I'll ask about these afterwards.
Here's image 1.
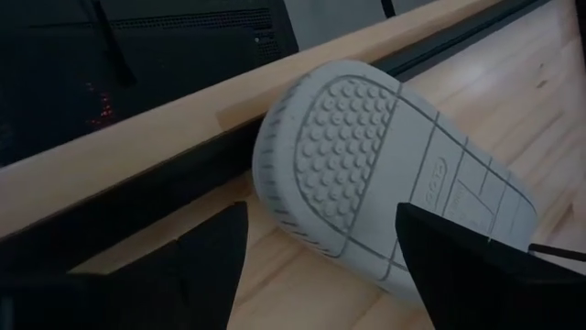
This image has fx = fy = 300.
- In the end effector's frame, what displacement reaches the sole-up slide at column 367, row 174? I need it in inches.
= right 0.7 / up 0.6 / forward 0.3
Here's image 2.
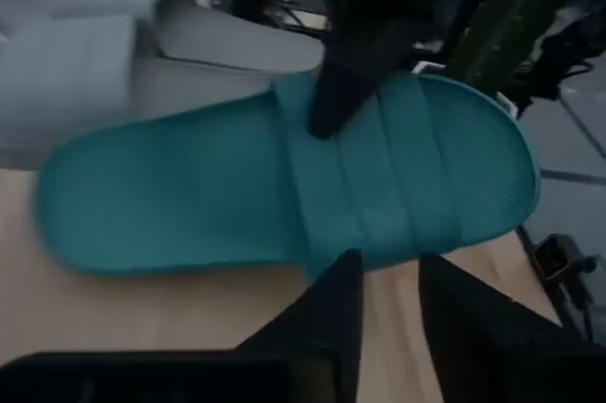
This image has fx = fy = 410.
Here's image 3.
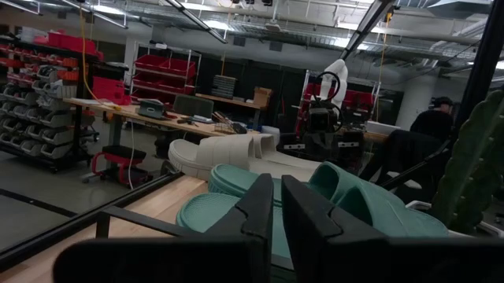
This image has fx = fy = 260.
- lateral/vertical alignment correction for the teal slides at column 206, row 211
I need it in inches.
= left 1.9 / down 2.7
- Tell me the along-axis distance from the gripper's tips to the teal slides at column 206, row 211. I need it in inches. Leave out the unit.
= 3.2
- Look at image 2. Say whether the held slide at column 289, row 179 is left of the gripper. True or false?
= true
